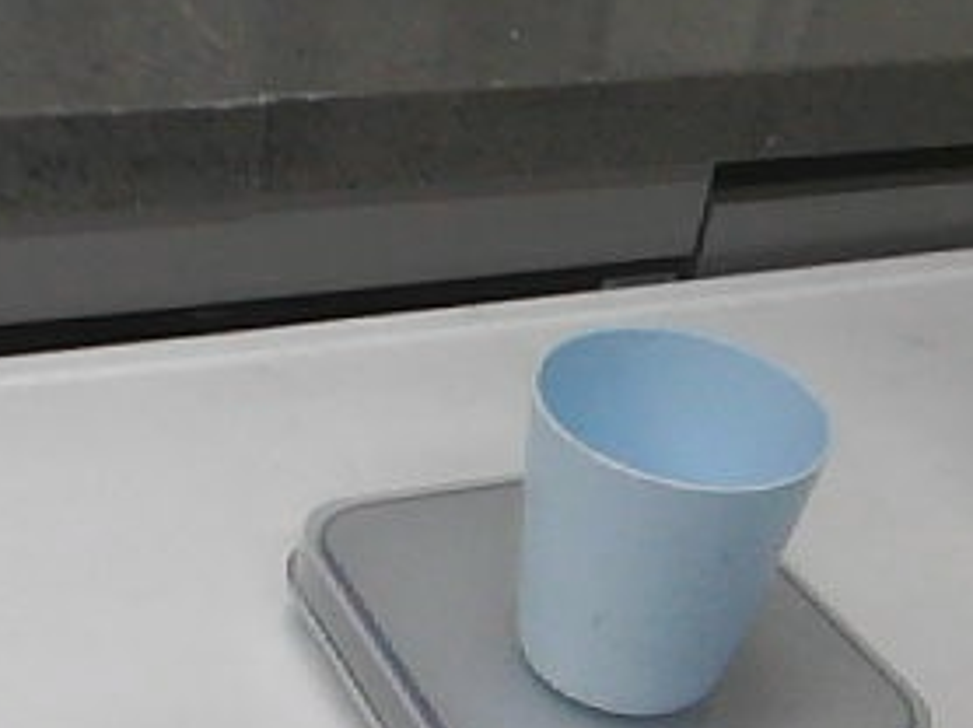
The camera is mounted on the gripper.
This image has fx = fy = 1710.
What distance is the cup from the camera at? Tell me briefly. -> Estimated at 41.6 centimetres.
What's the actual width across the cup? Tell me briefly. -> The cup: about 6.5 centimetres.
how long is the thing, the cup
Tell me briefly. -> around 10.1 centimetres
